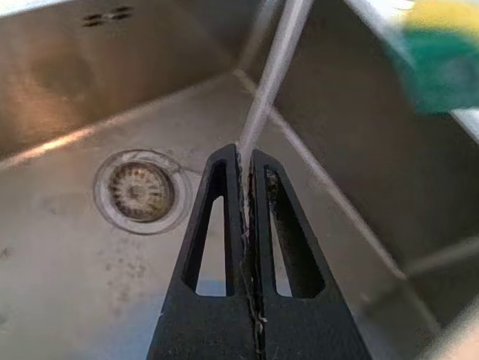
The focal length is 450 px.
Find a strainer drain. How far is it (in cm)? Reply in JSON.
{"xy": [140, 187], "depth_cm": 54.5}
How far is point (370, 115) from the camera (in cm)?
51.4
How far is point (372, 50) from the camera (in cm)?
47.8
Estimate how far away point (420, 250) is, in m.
0.540
